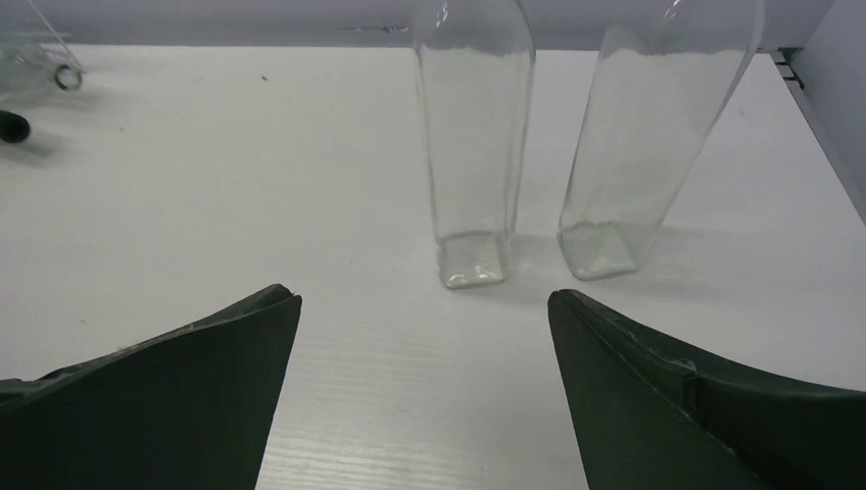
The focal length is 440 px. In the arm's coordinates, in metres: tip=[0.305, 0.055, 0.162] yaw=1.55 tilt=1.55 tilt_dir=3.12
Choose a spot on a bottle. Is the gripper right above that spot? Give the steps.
Bottle: pixel (473, 36)
Spot straight below the gripper: (450, 431)
Error right in the image ≈ 0.025 m
Error up in the image ≈ 0.107 m
Image right, in the arm's axes = (cos(yaw), sin(yaw)) = (cos(1.55), sin(1.55)) = (0.021, 1.000)
Image up, in the arm's axes = (-sin(yaw), cos(yaw)) = (-1.000, 0.021)
Move = error right · image right + error up · image up = 0.025 · (0.021, 1.000) + 0.107 · (-1.000, 0.021) = (-0.106, 0.027) m
Target = tip + move = (0.305, 0.055) + (-0.106, 0.027) = (0.199, 0.082) m
Length of the move = √((-0.106)² + 0.027²) = 0.109 m
Lined up (within 0.02 m)? 0.109 ≥ 0.02, so no
